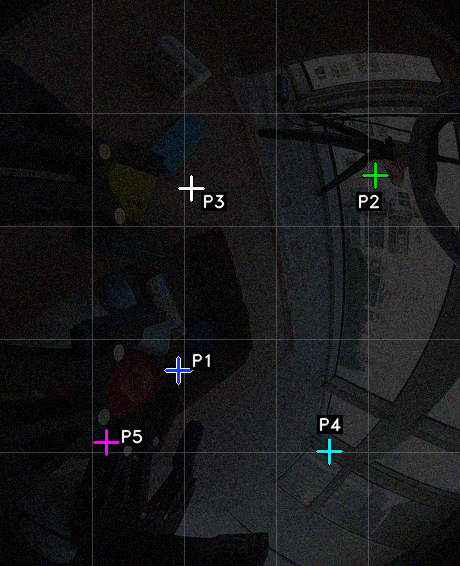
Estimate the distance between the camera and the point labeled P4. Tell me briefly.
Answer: Looks like 948 millimeters.
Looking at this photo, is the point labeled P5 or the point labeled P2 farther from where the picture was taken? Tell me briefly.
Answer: The point labeled P2 is more distant.
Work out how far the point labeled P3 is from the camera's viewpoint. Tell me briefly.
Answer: The depth is 228 millimeters.
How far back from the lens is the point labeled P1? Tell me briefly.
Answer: 259 millimeters or so.
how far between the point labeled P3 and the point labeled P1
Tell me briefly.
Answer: My estimate is 222 millimeters.
